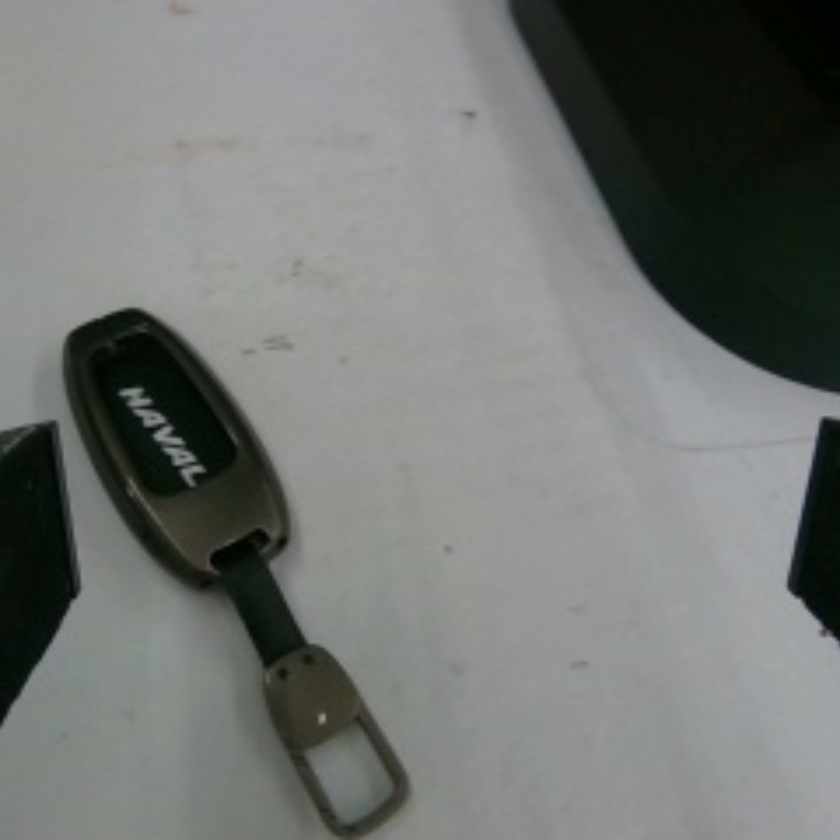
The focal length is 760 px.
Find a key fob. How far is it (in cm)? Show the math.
Location: (176, 453)
Endpoints: (107, 479), (236, 409)
Size in pixels = sqrt((236 - 107)^2 + (479 - 409)^2) = 147 px
True size: about 3.8 cm
Depth = focal length * true size / size in pixels = 760 * 3.8 / 147 = 19.6 cm
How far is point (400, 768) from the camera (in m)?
0.18
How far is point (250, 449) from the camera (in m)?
0.20
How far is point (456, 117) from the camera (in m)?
0.31
